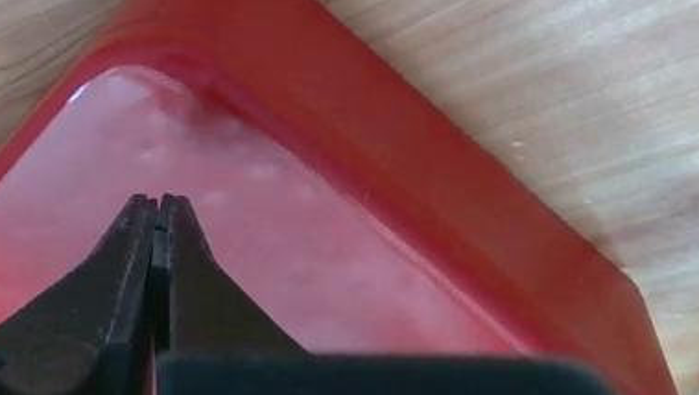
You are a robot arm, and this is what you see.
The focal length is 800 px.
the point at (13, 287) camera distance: 182 millimeters.
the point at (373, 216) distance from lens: 164 millimeters.
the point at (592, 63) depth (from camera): 213 millimeters.
